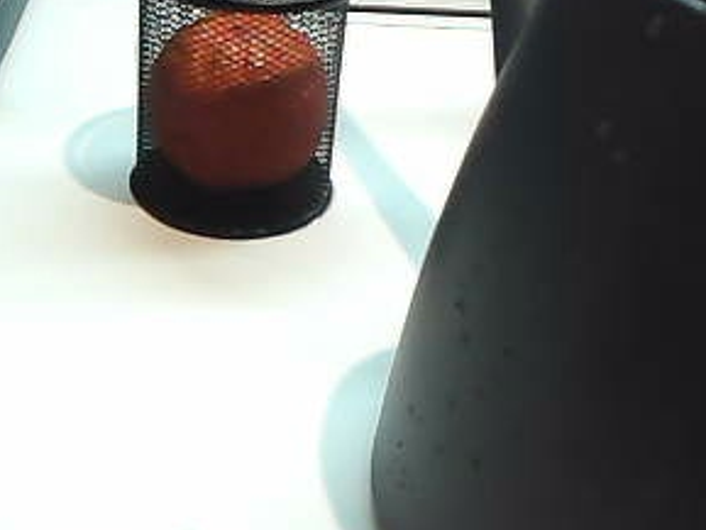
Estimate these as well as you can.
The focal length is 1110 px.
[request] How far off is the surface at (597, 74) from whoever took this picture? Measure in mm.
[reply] 220
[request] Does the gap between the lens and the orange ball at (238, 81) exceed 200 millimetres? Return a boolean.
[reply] true
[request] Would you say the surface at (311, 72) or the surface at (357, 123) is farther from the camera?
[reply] surface at (357, 123)
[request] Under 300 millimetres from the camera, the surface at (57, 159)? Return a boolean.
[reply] false
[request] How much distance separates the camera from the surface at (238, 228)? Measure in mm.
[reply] 427
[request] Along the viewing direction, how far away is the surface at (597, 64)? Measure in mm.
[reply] 220
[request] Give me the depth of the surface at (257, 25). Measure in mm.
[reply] 388
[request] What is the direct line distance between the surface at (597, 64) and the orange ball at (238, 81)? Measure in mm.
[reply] 199
